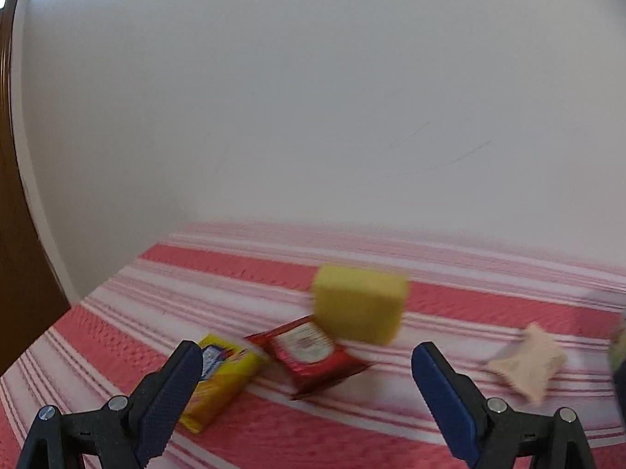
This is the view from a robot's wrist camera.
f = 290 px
Prompt: Sweeping your gaze from the left side of the picture, which of the yellow block at x=360, y=305 or the yellow packet at x=232, y=363 would you notice earlier?
A. the yellow packet
B. the yellow block
Response: A

Prompt: If this camera image were flipped horizontally once, which side of the yellow block at x=360, y=305 would the yellow packet at x=232, y=363 be on: right or left?
A. right
B. left
Response: A

